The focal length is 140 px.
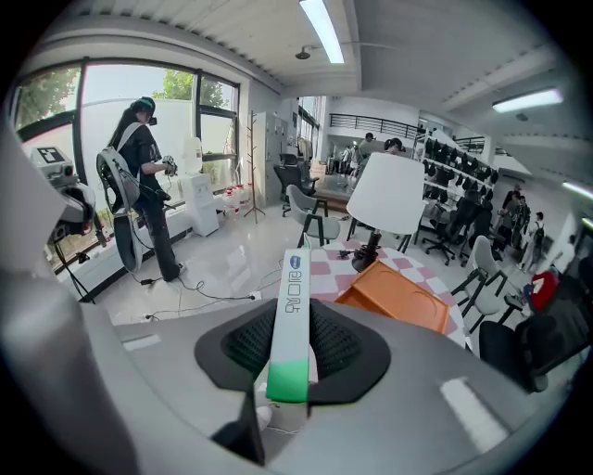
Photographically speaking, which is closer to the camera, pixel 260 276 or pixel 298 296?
pixel 298 296

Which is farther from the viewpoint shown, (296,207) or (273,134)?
(273,134)

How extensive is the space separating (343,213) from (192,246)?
2700 millimetres

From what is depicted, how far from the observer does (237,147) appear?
8.241 feet

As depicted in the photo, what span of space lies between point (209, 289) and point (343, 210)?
2.686 m

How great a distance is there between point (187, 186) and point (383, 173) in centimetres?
202.1

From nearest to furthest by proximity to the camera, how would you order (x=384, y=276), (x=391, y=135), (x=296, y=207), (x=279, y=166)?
1. (x=384, y=276)
2. (x=296, y=207)
3. (x=279, y=166)
4. (x=391, y=135)

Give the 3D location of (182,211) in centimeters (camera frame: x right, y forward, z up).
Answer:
(-162.2, 162.0, 29.1)

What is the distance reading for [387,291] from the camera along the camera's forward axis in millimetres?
290

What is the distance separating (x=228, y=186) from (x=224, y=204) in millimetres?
1000

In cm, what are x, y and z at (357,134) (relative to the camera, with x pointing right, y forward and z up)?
(223.9, 439.9, 368.3)

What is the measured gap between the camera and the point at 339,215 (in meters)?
2.718

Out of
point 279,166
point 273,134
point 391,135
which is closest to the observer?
point 279,166

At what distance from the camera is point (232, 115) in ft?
6.813

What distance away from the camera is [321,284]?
0.400 m

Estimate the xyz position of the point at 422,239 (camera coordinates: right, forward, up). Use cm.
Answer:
(232.6, 210.3, -13.2)

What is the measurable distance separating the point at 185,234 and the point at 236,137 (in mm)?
2110

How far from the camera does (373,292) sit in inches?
11.46

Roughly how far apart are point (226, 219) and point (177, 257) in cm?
105.2

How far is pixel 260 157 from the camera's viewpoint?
2399 mm

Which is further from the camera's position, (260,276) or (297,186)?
(297,186)

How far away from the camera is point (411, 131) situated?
140.46 inches

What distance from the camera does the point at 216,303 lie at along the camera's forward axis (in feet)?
3.203
